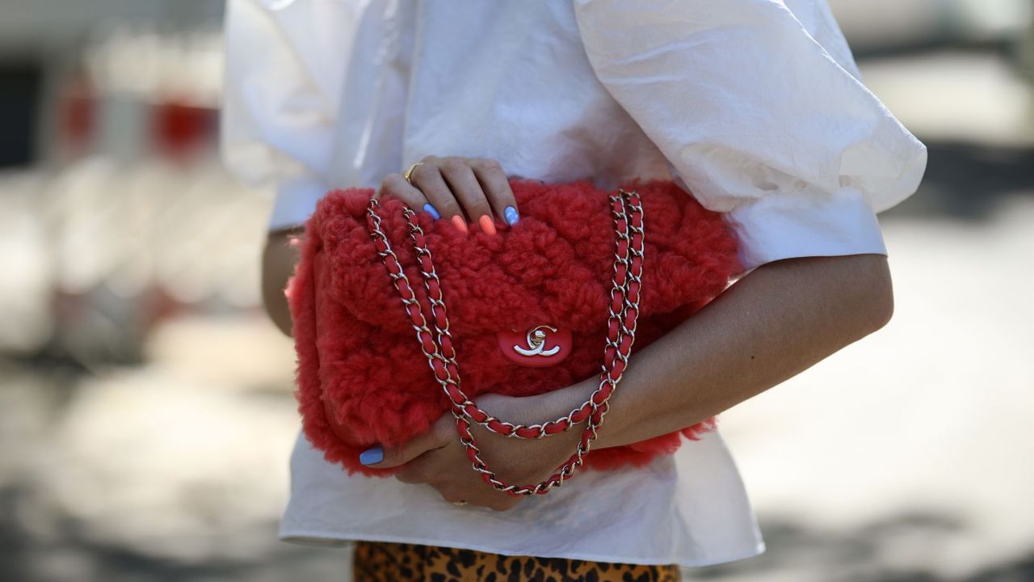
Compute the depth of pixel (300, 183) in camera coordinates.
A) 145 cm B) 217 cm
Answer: A) 145 cm
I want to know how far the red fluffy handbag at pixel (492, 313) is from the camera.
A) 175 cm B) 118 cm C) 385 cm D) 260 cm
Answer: B) 118 cm
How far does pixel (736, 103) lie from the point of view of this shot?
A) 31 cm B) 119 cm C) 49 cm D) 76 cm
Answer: B) 119 cm
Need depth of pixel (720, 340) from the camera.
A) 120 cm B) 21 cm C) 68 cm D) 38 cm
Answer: A) 120 cm
